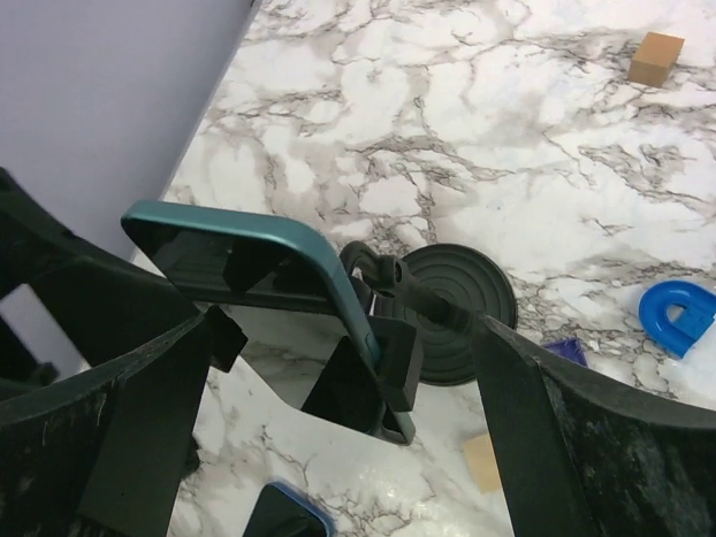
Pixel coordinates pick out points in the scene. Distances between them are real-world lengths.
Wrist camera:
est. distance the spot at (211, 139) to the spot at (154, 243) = 42.6 centimetres
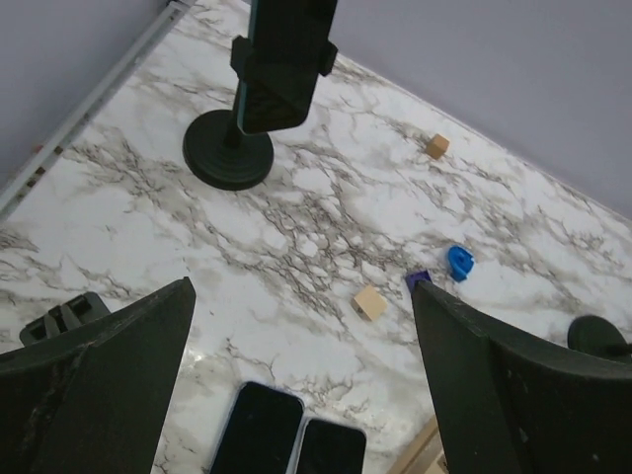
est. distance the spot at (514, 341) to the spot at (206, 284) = 37.3 centimetres
